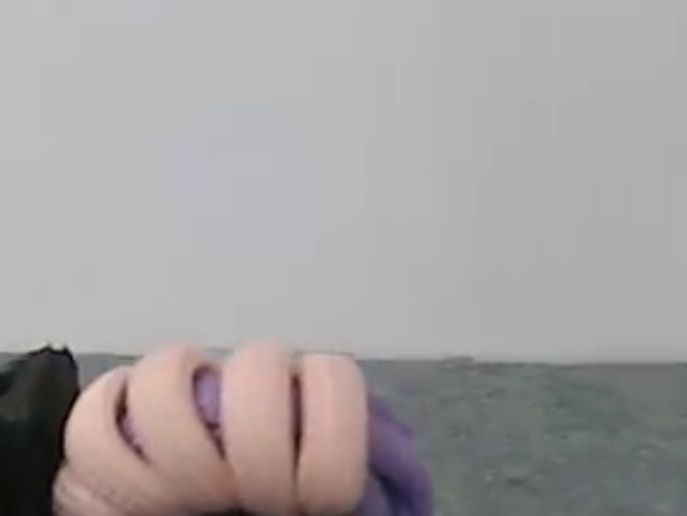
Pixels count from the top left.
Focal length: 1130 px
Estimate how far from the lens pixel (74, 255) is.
approx. 574 mm
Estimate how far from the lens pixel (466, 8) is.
approx. 506 mm
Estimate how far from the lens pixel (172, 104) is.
approx. 537 mm
